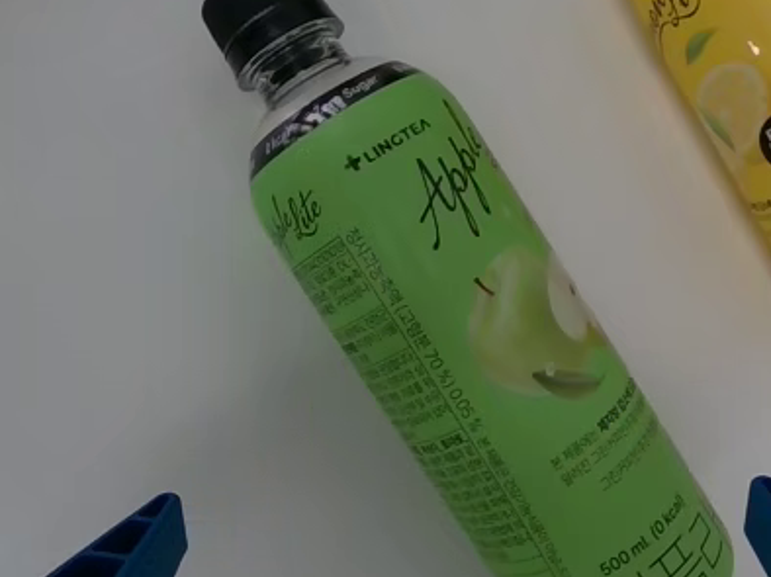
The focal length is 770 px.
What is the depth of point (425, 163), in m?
0.183
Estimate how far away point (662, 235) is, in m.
0.281
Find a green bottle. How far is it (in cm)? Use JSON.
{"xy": [386, 202], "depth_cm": 18.0}
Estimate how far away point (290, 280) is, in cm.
23.1
